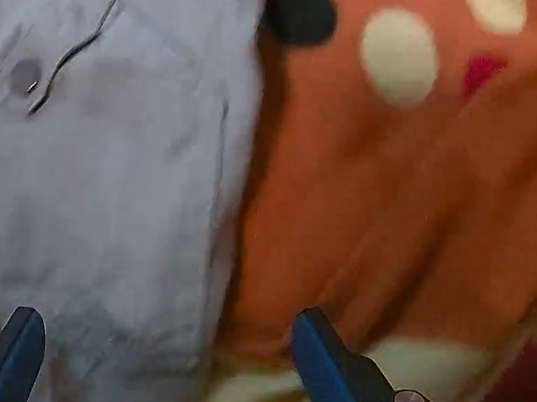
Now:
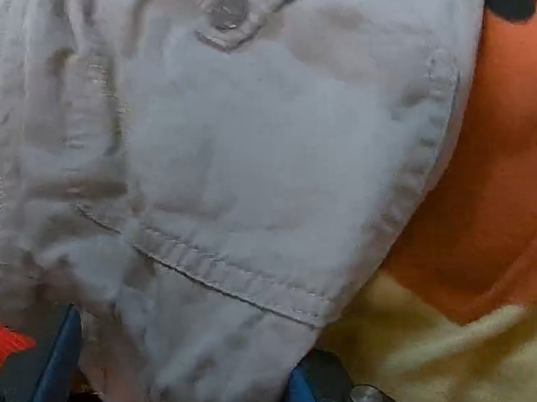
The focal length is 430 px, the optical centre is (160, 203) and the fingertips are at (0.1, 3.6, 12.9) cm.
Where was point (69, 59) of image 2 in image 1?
out of view
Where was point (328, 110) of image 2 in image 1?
[115, 164]
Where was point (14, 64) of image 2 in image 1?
out of view
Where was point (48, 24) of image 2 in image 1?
out of view
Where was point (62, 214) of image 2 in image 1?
out of view
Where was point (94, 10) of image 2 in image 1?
out of view
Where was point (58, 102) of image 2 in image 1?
out of view
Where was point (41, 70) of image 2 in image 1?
out of view
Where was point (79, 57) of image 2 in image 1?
out of view
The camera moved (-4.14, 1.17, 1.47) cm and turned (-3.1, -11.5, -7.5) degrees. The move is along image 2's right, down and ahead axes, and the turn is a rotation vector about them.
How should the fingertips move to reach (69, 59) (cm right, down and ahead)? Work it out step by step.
Match in image 1: out of view, so can't triangulate
Depth by eye ≈ 17.3 cm
Right of the camera ≈ -3.9 cm
Down from the camera ≈ -6.2 cm
Offset = (right, down, depth) − fingertips = (-3.9, -6.2, 17.3) − (0.1, 3.6, 12.9) = (-4.0, -9.8, 4.4) cm
Would closing now pinch that exact spot? no
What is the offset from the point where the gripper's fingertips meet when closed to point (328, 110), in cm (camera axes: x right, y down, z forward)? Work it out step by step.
Match in image 1: (115, 164)
Lens distortion: too large to triangulate
Depth by eye ≈ 12.1 cm
Right of the camera ≈ 5.1 cm
Down from the camera ≈ -2.8 cm
Offset = (right, down, depth) − fingertips = (5.1, -2.8, 12.1) − (0.1, 3.6, 12.9) = (5.0, -6.4, -0.8) cm
Would closing now pinch that exact spot? no
